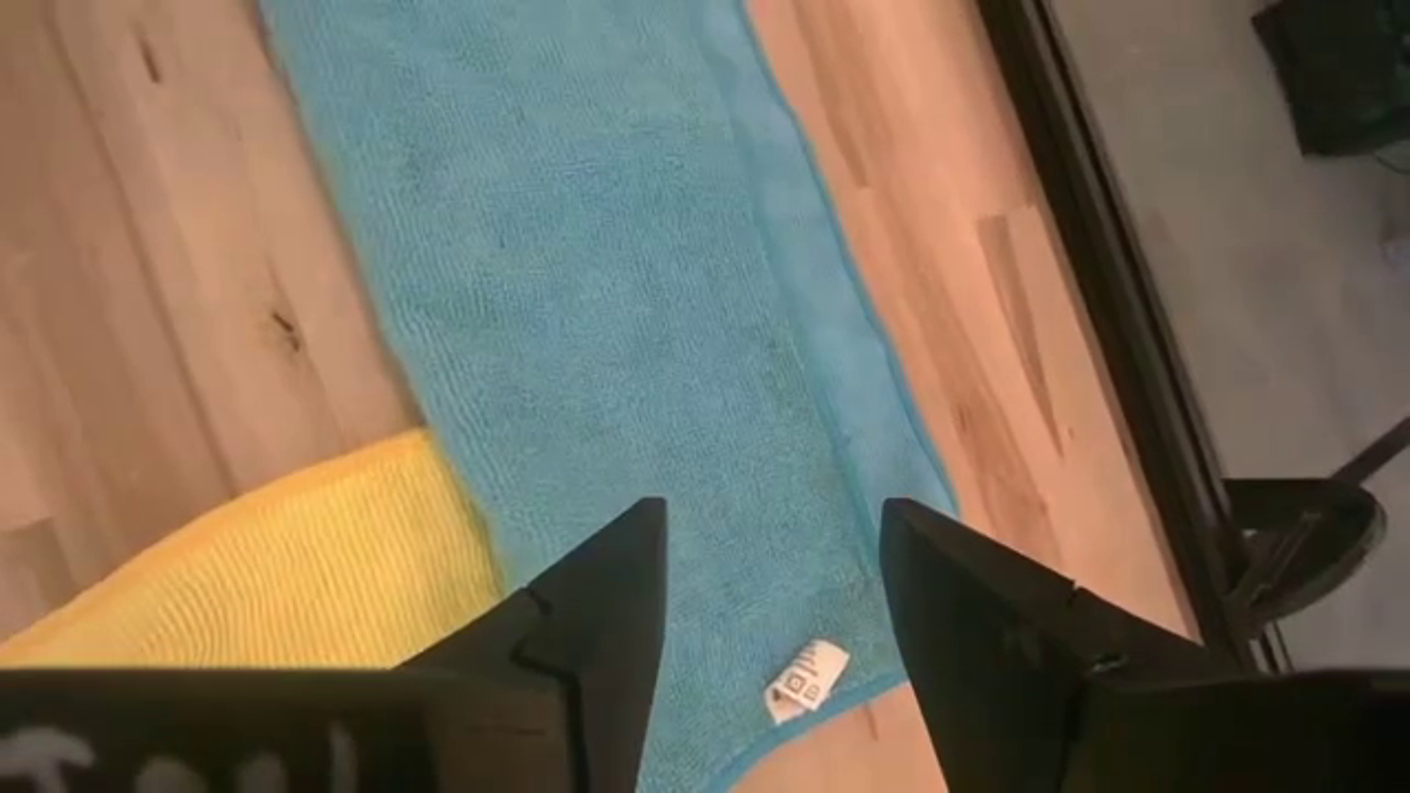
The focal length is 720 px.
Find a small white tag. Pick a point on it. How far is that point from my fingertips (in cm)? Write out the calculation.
Where the fingertips would meet: pixel (779, 520), depth ≈ 10.9 cm
Small white tag: pixel (796, 694), depth ≈ 22.8 cm
Forward = object depth - fingertip depth = 22.8 - 10.9 = 11.9 cm
Right of the fingertips ≈ 1.7 cm
Down from the fingertips ≈ 7.6 cm
Straight-line distance = sqrt(forward^2 + right^2 + down^2) = sqrt(11.9^2 + 1.7^2 + 7.6^2) = 14.2 cm
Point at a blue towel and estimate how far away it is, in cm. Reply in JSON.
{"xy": [633, 331], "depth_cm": 22.4}
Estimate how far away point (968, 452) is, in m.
0.28
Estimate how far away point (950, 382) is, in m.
0.28
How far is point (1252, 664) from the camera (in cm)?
30.3
